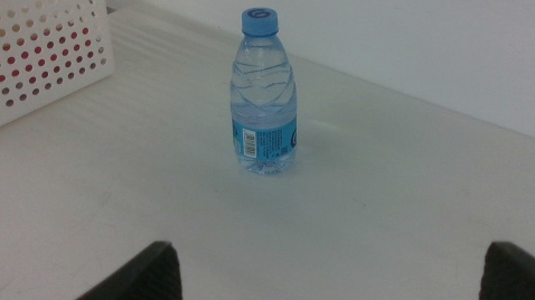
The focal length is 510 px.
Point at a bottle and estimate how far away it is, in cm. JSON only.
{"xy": [263, 96], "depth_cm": 45.9}
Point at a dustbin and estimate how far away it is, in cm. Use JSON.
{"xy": [16, 40], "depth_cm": 54.0}
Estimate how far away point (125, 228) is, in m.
0.465
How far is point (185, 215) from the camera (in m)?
0.481
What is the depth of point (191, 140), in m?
0.573
